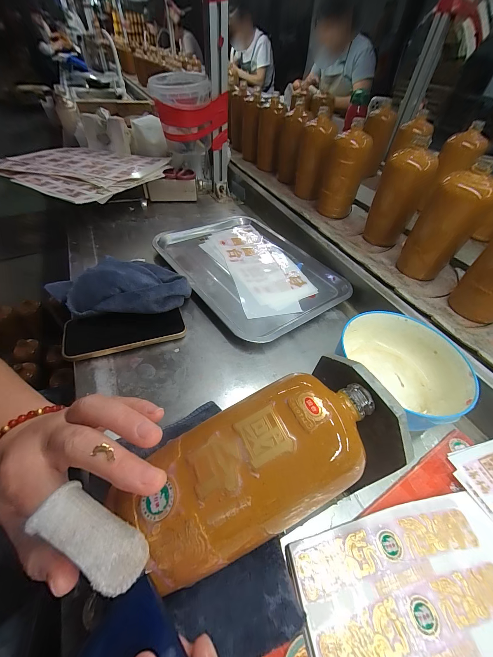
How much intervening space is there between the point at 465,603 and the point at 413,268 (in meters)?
0.46

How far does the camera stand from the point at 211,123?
0.62m

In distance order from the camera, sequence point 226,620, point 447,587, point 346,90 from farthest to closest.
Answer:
1. point 346,90
2. point 447,587
3. point 226,620

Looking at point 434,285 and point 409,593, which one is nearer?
point 409,593

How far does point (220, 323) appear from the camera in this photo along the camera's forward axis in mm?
408

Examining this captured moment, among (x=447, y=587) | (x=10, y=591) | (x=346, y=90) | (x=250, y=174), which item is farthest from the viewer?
(x=346, y=90)

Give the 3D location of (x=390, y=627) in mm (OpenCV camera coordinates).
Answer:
(110, 230, 197)

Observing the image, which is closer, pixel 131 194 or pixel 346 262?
pixel 346 262

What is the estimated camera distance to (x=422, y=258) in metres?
0.47

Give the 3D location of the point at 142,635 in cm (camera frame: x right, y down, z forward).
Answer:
(-5.1, 15.1, 12.6)

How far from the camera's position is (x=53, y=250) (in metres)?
1.80

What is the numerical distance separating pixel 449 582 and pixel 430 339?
0.867ft

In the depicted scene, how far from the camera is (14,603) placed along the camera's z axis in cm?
19.3

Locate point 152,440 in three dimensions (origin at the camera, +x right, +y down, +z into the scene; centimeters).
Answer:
(-5.0, 5.9, 13.6)

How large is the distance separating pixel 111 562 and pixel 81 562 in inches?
0.55

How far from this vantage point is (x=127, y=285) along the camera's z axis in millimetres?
368

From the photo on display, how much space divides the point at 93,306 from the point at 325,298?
14.90 inches

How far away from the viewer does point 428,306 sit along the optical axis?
43.8 centimetres

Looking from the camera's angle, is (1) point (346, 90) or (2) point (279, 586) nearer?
(2) point (279, 586)

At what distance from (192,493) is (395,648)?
20.5 centimetres

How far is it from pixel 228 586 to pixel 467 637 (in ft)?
0.62

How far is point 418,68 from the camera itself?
33.33 inches

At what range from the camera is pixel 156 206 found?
27.28 inches
